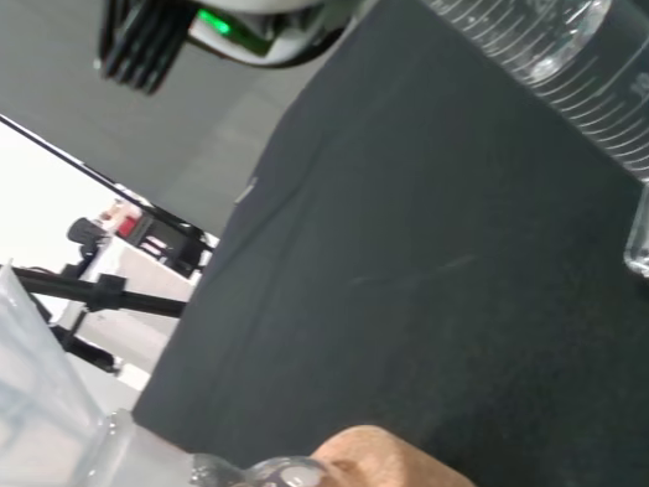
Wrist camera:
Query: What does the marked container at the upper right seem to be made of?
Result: Clear glass or plastic
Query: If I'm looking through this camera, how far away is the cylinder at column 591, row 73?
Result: approximately 15.7 cm
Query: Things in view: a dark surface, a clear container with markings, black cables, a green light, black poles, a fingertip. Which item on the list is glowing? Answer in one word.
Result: Light
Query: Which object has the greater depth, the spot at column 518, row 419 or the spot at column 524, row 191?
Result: the spot at column 524, row 191
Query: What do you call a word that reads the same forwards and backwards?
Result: It is called a palindrome.
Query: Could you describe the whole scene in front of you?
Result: A dark surface fills most of the view, with a clear container bearing measurement marks at the upper right and translucent labware at the lower left near a fingertip. Part of a device with a green light and black cables shows at the top. Black poles and assorted equipment are in the background on the left.
